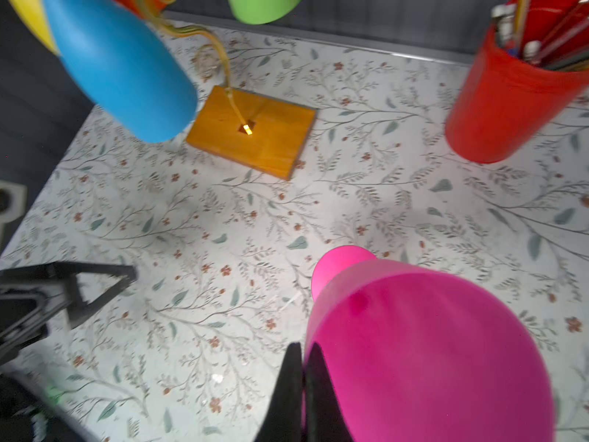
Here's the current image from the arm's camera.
Question: Note to self: check how much farther the spot at <529, 165> is from the camera than the spot at <566, 76>.
Answer: About 12.8cm.

Question: Note to self: check how much farther the spot at <359, 27> is from the camera than the spot at <89, 41>.
Answer: About 28.5cm.

Question: Note to self: check how much farther the spot at <501, 100> is from the camera than the spot at <301, 392>.
Answer: About 18.2cm.

Question: Depth to the spot at <221, 198>, please.
Answer: 43.3cm.

Question: How far is the spot at <566, 76> located from the spot at <359, 27>?
Answer: roughly 36.4cm

Question: Could you tell me how far apart the spot at <89, 41> and the spot at <529, 165> really are?
Answer: Close to 50.1cm.

